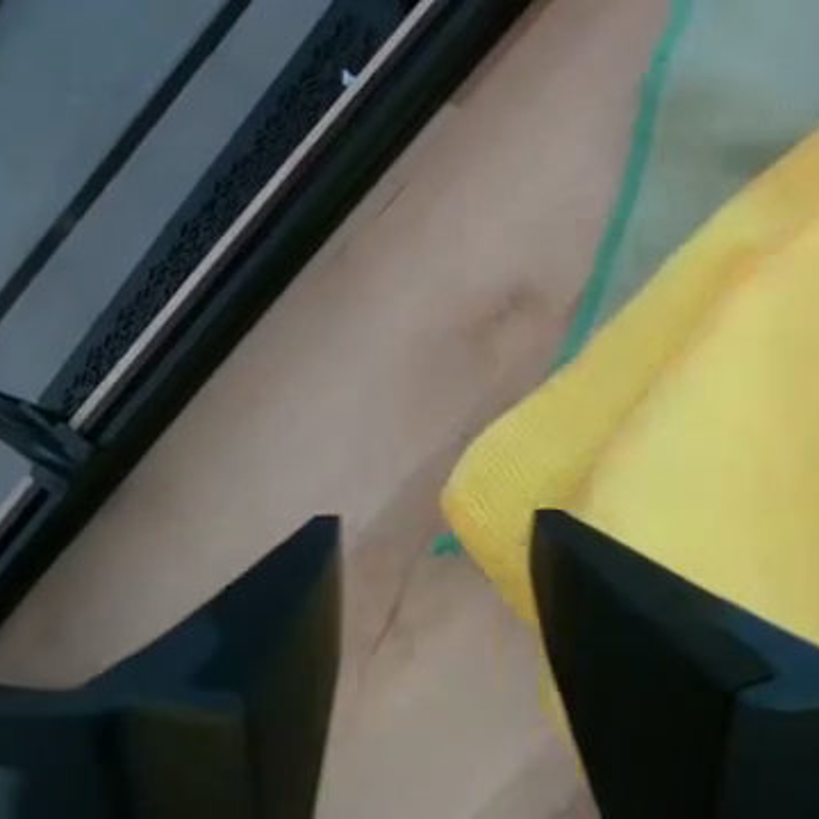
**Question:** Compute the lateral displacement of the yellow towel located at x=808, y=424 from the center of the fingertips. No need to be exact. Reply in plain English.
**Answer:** Laterally, the yellow towel located at x=808, y=424 lies away from the gripper tips by 10 cm to the right.

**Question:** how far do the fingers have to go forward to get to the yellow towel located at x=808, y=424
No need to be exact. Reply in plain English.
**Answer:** In the pointing direction, the distance still to close between the jaws and the yellow towel located at x=808, y=424 is 8 cm.

